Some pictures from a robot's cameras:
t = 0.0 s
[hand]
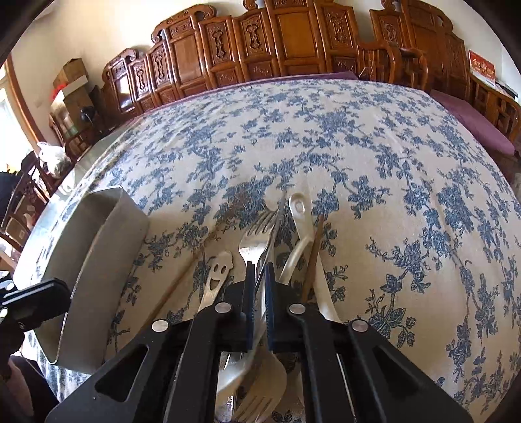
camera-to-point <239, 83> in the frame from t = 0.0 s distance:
101.3 cm.
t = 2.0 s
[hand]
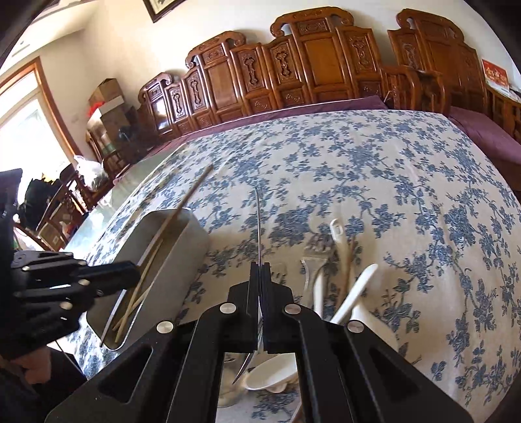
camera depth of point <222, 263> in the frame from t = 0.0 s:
15.9 cm.
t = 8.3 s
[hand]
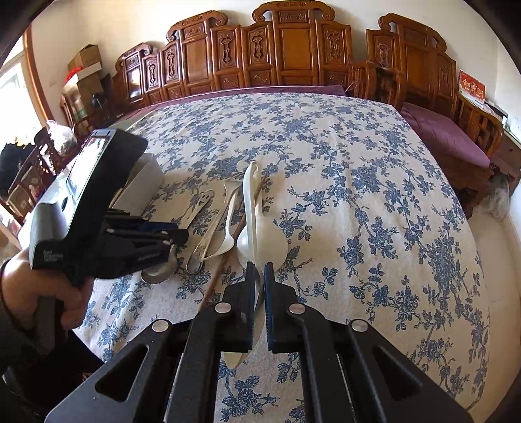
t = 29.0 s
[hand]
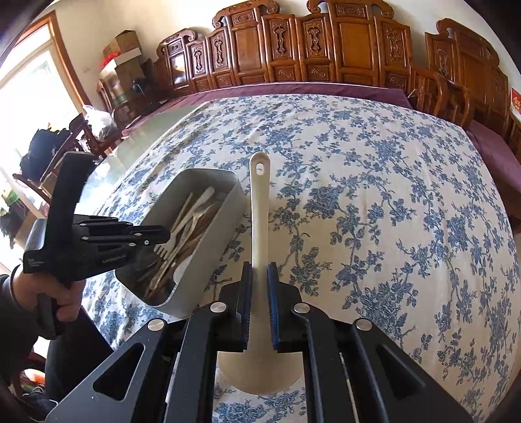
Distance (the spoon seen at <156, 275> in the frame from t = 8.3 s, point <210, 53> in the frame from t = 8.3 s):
150.2 cm.
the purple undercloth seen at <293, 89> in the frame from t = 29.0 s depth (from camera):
90.9 cm.
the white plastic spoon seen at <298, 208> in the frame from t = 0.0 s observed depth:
17.0 cm.
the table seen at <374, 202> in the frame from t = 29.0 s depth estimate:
26.0 cm.
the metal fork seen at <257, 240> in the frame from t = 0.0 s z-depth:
15.6 cm.
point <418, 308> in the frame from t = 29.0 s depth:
15.9 cm.
